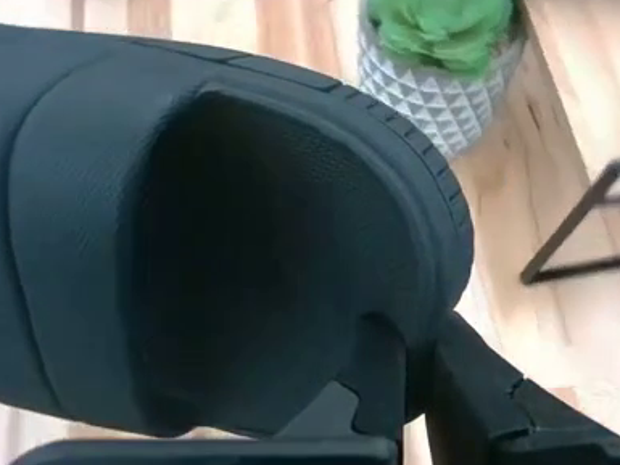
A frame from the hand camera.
**How do the spot at pixel (382, 390) and the spot at pixel (548, 327) compare, which is closer to the camera?
A. the spot at pixel (548, 327) B. the spot at pixel (382, 390)**
B

**Compute the depth of the spot at pixel (419, 0) in camera coordinates.
A. 35.3 centimeters B. 15.1 centimeters C. 23.1 centimeters D. 54.0 centimeters**
A

**Is the spot at pixel (427, 308) nearer the camera than the spot at pixel (97, 49), or is it the reverse?
A. the spot at pixel (427, 308) B. the spot at pixel (97, 49)**
A

**How far from the camera would you say the spot at pixel (190, 190) is?
A. 18.0 centimeters B. 4.2 centimeters C. 6.8 centimeters D. 11.1 centimeters**
D

